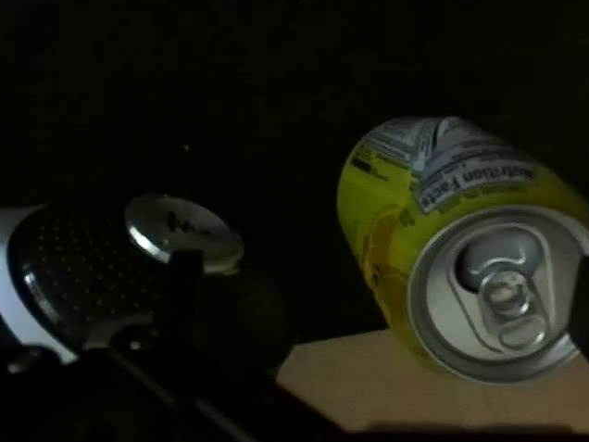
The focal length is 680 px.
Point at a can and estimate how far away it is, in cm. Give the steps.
Position in the image: (466, 222)
Endpoints: (413, 351), (516, 148)
Size in pixels = √((516 − 413)² + (351 − 148)²) = 228 px
Actual size ≈ 6.5 cm
Distance = focal length × actual size ÷ size in pixels = 680 × 6.5 ÷ 228 = 19.4 cm
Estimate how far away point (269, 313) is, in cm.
24.4
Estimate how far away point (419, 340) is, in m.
0.188
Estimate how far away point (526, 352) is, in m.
0.188
